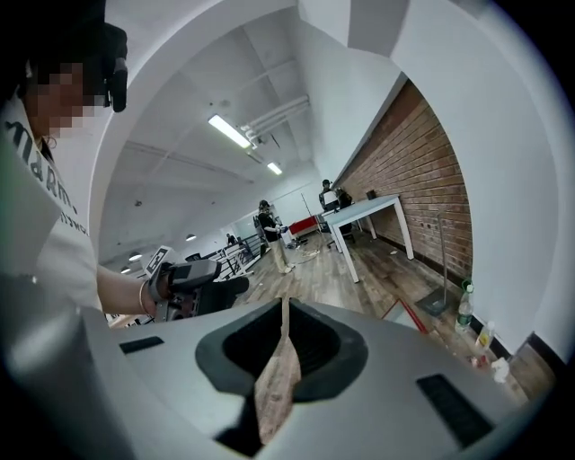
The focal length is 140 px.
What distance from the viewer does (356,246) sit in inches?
92.46

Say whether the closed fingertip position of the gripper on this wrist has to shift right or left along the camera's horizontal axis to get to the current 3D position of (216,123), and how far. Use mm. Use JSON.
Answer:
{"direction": "left", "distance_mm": 1097}

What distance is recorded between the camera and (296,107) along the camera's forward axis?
1.939 metres

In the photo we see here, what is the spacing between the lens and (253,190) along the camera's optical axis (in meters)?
5.415

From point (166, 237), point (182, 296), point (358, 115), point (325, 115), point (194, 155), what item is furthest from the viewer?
point (166, 237)

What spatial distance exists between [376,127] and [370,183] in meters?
0.875

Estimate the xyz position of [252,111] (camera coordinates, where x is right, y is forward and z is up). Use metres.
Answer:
(-0.668, 2.146, 2.367)

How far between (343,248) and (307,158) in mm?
4982

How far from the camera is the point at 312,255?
3.067 metres

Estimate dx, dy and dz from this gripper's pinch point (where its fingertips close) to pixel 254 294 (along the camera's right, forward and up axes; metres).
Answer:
(-0.549, 2.175, -1.073)

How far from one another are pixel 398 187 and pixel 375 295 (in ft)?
3.537

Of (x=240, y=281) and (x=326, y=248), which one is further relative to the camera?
(x=326, y=248)

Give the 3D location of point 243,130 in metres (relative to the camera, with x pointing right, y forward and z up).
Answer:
(-0.768, 2.110, 1.848)

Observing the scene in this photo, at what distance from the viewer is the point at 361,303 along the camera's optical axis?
106.1 cm

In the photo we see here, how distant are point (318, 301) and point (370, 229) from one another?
1.692m

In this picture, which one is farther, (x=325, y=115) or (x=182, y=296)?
(x=325, y=115)

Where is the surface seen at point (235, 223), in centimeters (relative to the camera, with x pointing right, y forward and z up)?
(-200.5, 527.6, 32.4)

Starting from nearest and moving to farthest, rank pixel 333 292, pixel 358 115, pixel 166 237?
1. pixel 358 115
2. pixel 333 292
3. pixel 166 237

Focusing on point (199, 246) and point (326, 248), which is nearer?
point (326, 248)

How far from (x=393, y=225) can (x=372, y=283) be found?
0.844 meters

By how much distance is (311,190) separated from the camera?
16.956 feet

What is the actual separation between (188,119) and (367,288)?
3543 millimetres

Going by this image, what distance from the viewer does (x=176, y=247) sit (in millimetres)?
5109

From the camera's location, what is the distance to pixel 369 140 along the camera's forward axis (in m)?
1.204

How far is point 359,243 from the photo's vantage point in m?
2.435

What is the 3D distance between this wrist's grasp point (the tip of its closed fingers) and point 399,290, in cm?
138.8

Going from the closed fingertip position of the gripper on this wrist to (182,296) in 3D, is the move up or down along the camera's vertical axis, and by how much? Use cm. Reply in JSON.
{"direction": "down", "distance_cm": 5.0}
